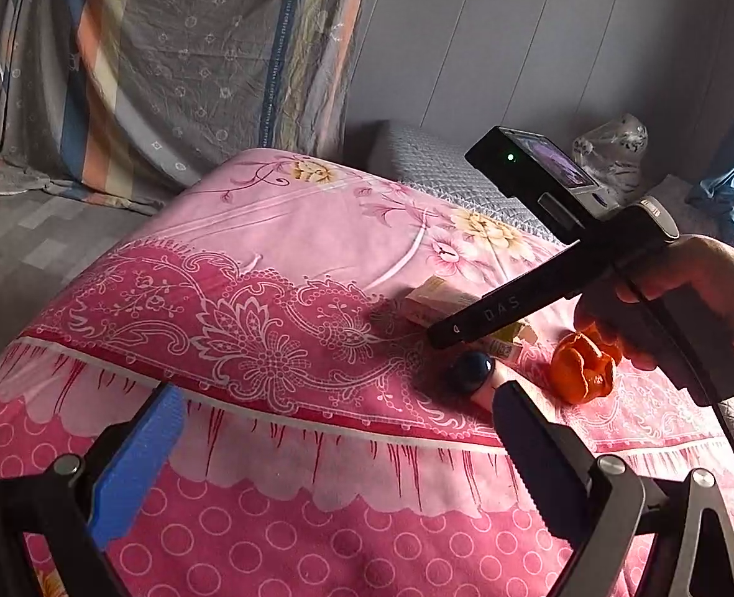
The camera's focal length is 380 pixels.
| the carton at x=441, y=300-to-spot at pixel x=312, y=179 depth gap | 0.175 meters |
| camera-to-peel at x=584, y=362 distance | 0.289 meters |
| camera-to-striped grey sheet at x=192, y=27 distance | 0.996 meters |
| the spot at pixel x=270, y=146 depth (from camera) | 1.294 meters |
| nearest to cam (the spot at pixel x=243, y=520|the spot at pixel x=371, y=219) | the spot at pixel x=243, y=520 |
| distance from camera to the spot at pixel x=307, y=132 | 1.285 meters |
